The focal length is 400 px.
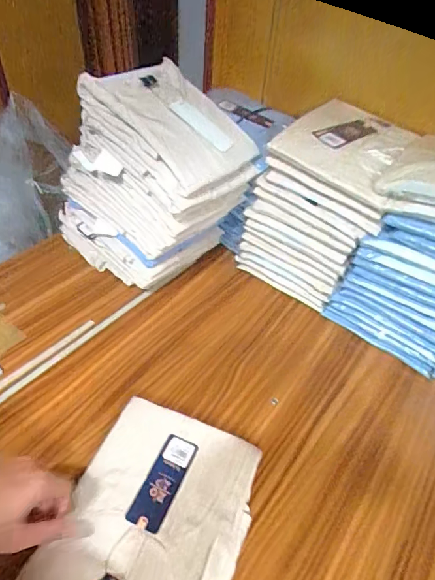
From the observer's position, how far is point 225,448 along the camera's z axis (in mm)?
547

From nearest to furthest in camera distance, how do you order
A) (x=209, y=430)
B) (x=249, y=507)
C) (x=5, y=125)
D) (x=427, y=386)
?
(x=249, y=507) → (x=209, y=430) → (x=427, y=386) → (x=5, y=125)

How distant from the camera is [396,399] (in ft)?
2.112

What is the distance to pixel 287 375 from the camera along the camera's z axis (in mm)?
670

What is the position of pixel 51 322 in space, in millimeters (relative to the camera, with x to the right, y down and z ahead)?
(-303, 60, 723)

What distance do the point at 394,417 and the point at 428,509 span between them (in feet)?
0.435

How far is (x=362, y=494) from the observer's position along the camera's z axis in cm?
53.6

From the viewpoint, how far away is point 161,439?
1.803 ft

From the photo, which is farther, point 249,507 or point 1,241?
point 1,241

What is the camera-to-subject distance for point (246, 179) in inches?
27.88

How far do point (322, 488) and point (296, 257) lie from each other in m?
0.384

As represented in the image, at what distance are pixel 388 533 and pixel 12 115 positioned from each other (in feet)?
4.611

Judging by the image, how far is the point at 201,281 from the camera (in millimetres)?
807

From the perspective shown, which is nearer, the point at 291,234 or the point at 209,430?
the point at 209,430

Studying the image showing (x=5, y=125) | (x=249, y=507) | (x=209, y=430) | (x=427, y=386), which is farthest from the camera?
(x=5, y=125)

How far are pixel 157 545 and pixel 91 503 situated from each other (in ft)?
0.310

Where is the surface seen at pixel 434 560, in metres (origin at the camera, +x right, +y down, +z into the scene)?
(0.266, 0.331, 0.484)

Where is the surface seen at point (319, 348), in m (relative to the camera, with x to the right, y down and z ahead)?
(0.183, 0.105, 0.712)

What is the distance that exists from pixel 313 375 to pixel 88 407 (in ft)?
1.216

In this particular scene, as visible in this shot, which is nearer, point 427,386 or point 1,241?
point 427,386

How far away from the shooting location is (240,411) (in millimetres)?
618

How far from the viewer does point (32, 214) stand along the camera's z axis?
136.2cm

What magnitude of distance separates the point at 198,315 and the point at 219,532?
1.238ft
